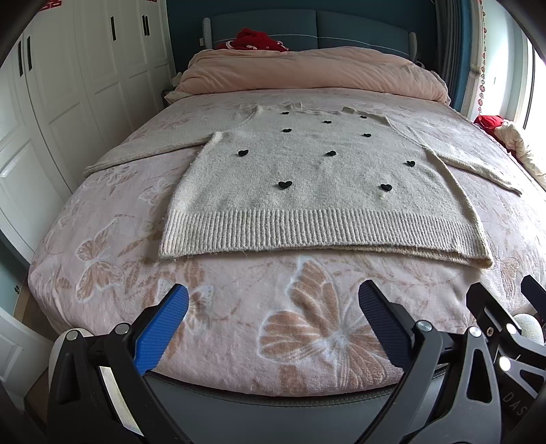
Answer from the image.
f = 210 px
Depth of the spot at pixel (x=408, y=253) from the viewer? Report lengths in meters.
0.222 m

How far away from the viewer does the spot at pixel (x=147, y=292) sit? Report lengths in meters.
0.206 m

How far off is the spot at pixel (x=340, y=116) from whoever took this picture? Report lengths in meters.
0.543 m

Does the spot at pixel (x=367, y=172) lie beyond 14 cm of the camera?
yes

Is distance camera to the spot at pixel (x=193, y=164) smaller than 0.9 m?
yes

